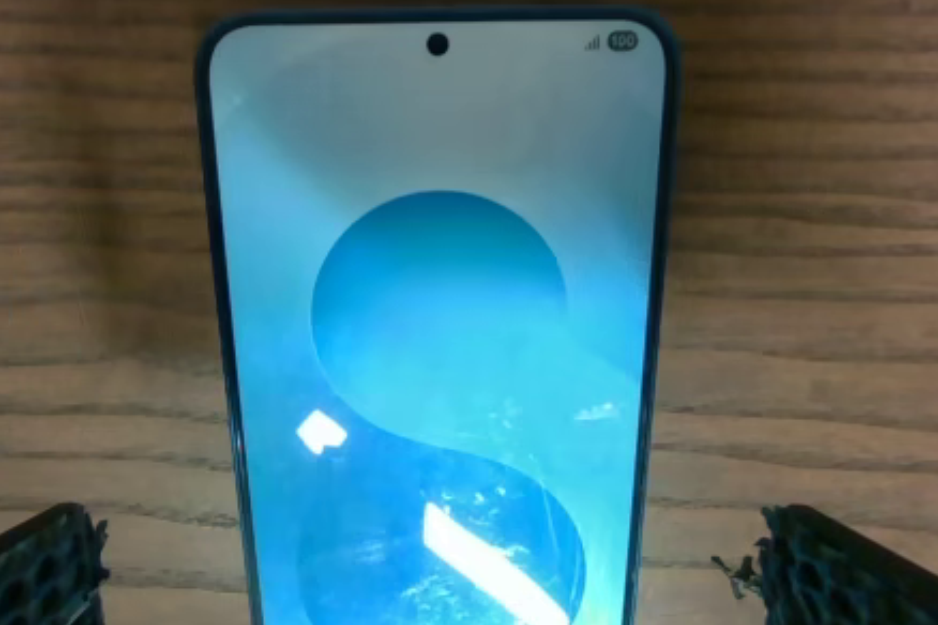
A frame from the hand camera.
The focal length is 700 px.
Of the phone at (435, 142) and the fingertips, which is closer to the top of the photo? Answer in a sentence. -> The phone at (435, 142) is closer to the top edge than the fingertips.
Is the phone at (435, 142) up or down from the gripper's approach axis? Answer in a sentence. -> It's up in the gripper's frame.
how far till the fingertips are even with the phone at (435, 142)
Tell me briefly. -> 0.038 m ahead.
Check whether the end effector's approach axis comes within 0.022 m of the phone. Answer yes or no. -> No.
